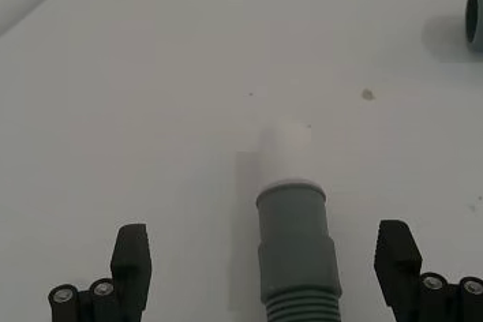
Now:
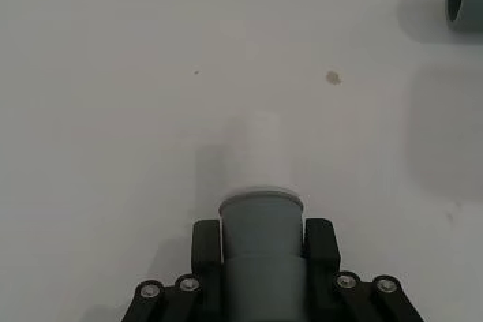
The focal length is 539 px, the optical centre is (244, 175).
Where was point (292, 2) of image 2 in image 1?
[327, 34]
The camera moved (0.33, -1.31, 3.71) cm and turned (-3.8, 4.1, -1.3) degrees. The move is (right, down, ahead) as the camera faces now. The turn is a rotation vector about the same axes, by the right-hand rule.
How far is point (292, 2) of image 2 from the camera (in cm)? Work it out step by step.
Same point in image 1: (327, 34)
Lens distortion: small
With the camera's turn undone = (327, 34) rotated by (3.8, -4.1, 1.3) degrees = (293, -2)
Shift in y = -2 - 2 = -4 px, too small to triangulate
Estimated depth ~ 21.1 cm
